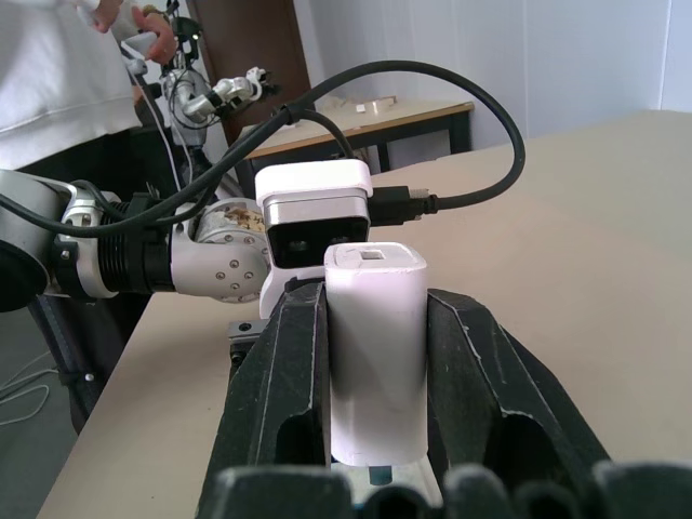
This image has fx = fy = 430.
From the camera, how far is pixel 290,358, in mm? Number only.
65
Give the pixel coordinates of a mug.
No mug visible.
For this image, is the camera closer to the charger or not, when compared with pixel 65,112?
Yes.
